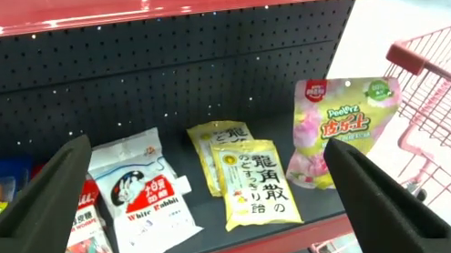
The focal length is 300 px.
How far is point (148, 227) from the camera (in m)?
0.472
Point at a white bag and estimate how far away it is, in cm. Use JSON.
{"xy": [147, 210], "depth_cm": 48.4}
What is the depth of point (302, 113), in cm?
47.8
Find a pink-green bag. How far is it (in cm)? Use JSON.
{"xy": [343, 128], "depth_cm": 49.2}
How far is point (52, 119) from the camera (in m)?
0.548
